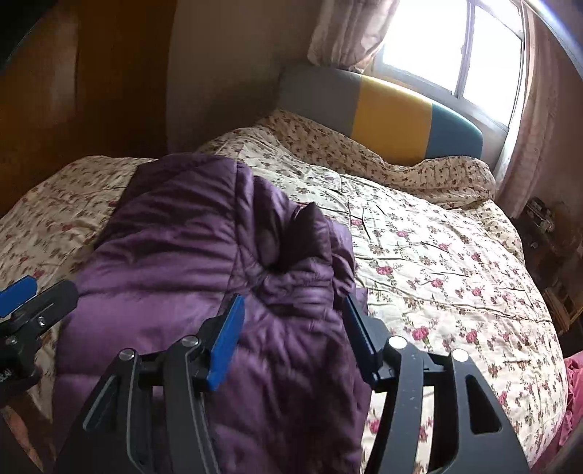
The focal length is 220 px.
Query: At what distance from the camera does point (140, 236) appear?
Result: It's roughly 14.1 cm from the lens.
Query: I'm wondering how far point (383, 194) is from the bed at pixel (437, 255).
Result: roughly 30.3 cm
Query: Give the depth of the bed at pixel (437, 255) relative to the camera.
Result: It's roughly 35.3 cm from the lens.
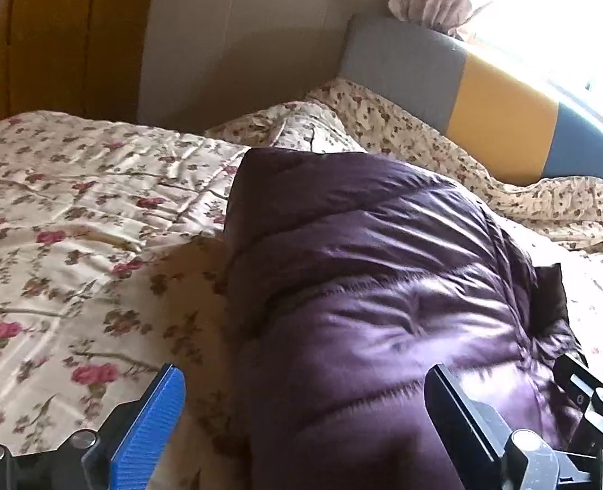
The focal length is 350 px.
Query: At what distance from the camera does the floral bedspread at pixel (22, 262) appear?
Result: It's roughly 24.1 cm from the lens.
Query: I'm wondering how far the floral bedspread at pixel (22, 262) is from the purple quilted puffer jacket at pixel (373, 307).
Result: roughly 29.5 cm
Query: Give the depth of point (30, 141) relative to the camera.
Result: It's roughly 43.0 cm from the lens.
